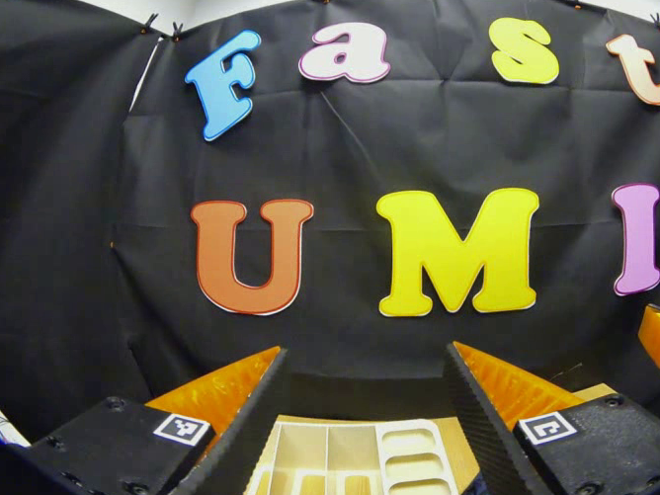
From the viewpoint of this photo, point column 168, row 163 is 79 cm away.
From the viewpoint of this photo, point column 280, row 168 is 73 cm away.
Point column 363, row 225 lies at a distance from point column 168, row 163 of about 59 cm.
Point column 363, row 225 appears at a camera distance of 68 cm.
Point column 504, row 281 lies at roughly 59 cm from the camera.
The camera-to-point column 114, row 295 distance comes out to 75 cm.
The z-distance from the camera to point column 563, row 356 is 55 cm.
